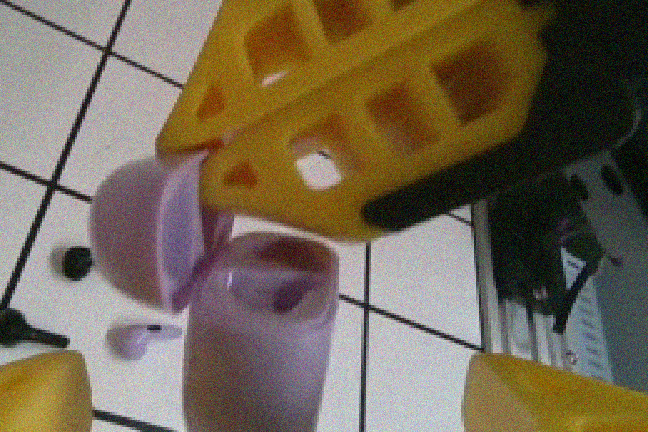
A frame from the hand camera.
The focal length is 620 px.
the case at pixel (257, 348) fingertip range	1.8 cm
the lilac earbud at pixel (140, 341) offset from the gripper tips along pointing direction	15.5 cm
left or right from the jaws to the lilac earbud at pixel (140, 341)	left
